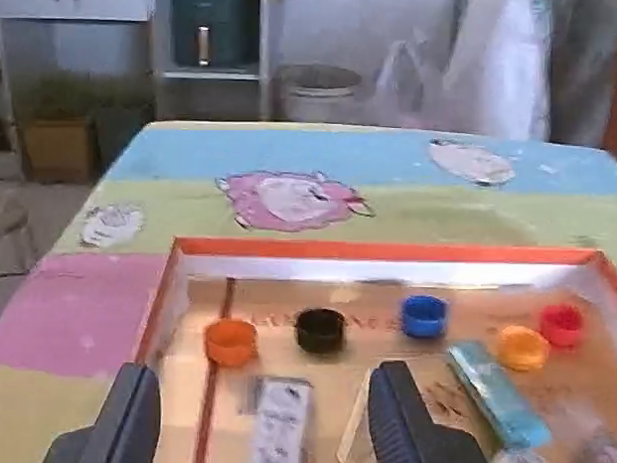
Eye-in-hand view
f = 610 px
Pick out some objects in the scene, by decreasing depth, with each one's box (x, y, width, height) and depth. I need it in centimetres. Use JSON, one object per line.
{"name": "white bucket", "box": [277, 65, 86, 59], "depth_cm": 186.7}
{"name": "blue bottle cap", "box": [400, 294, 48, 46], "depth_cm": 36.8}
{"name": "red bottle cap", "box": [540, 303, 44, 48], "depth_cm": 35.7}
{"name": "black bottle cap", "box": [296, 308, 49, 47], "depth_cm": 34.9}
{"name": "orange bottle cap", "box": [204, 318, 52, 50], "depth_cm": 33.8}
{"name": "orange bottle cap", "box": [496, 325, 53, 48], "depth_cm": 33.0}
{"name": "teal rectangular box", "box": [447, 340, 104, 109], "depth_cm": 26.9}

